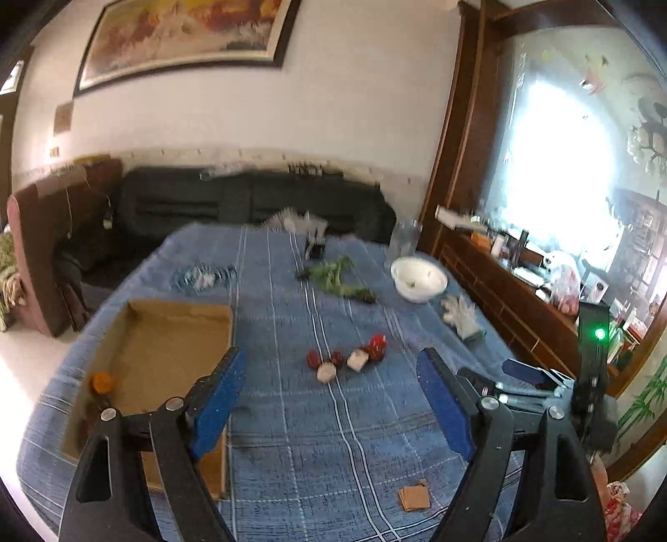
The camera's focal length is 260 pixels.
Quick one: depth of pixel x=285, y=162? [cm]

152.8 cm

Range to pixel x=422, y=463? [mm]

252 mm

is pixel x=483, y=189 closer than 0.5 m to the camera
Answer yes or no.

no

